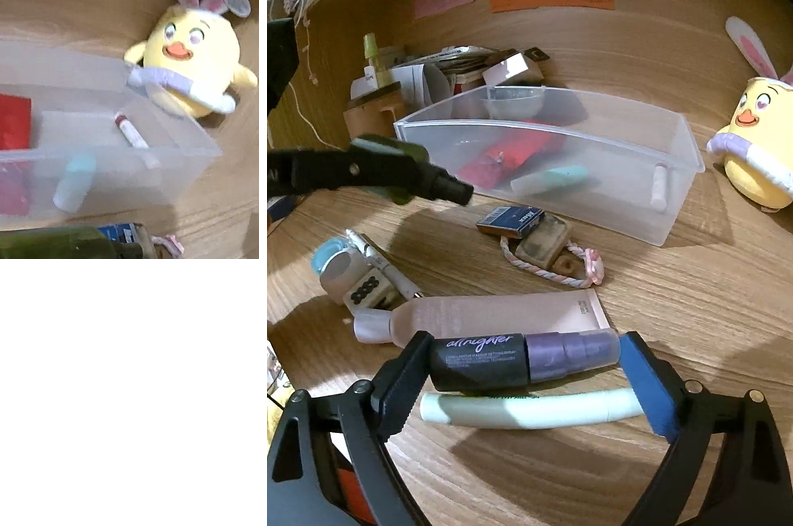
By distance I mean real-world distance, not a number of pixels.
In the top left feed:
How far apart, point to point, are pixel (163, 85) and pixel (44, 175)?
I get 272 mm.
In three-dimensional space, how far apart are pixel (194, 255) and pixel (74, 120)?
The distance is about 194 mm.
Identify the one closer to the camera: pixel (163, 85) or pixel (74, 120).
Pretty sure it's pixel (74, 120).
